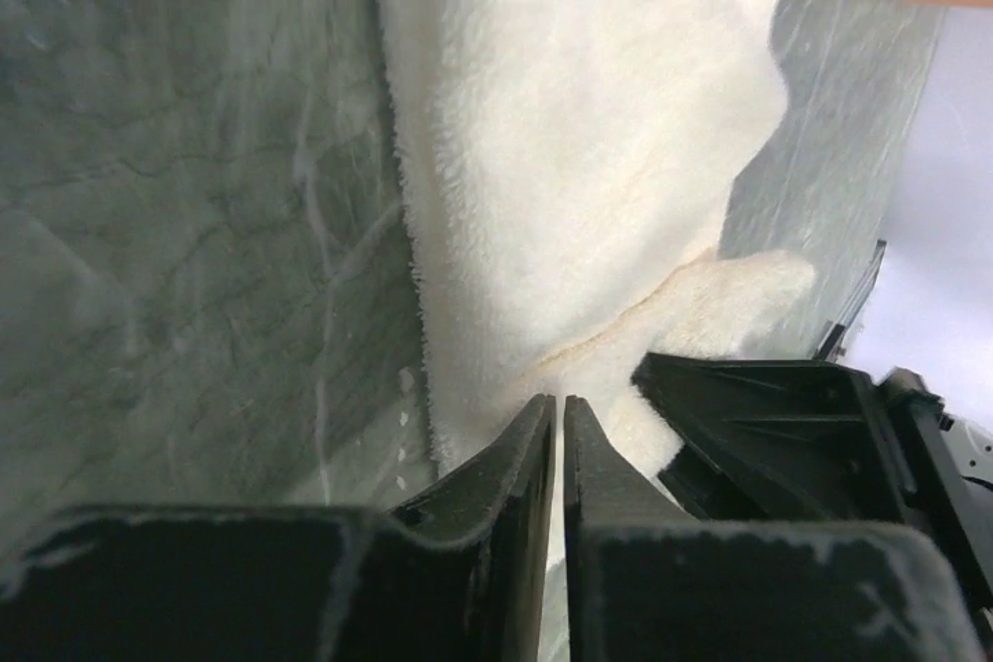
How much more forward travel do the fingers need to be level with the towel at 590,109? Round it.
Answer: Approximately 5 centimetres
